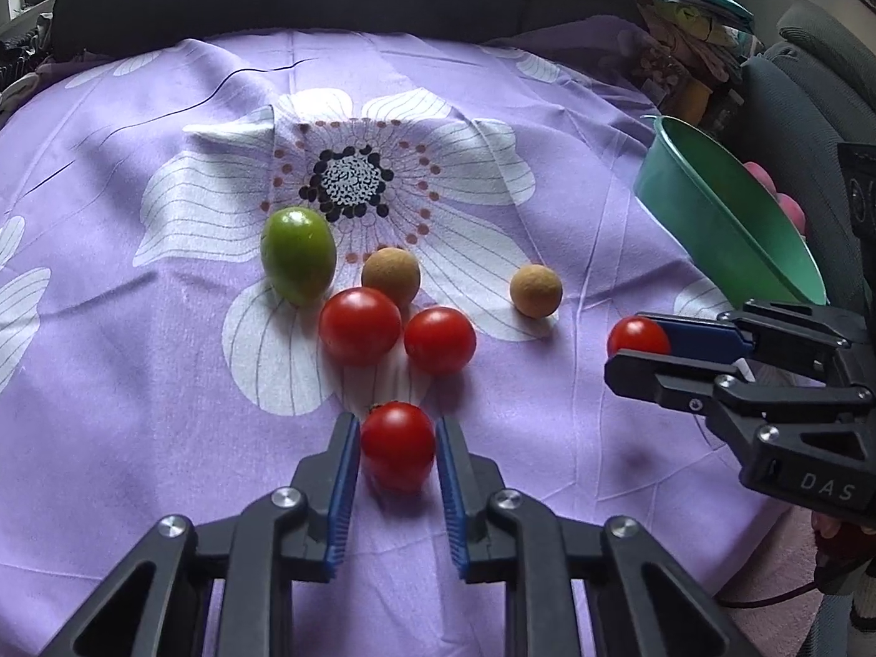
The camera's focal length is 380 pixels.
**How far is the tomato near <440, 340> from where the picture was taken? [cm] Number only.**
14.5

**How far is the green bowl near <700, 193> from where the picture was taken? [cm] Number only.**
16.6

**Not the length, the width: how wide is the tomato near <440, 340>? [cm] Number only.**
2.8

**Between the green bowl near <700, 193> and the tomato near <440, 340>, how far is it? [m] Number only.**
0.187

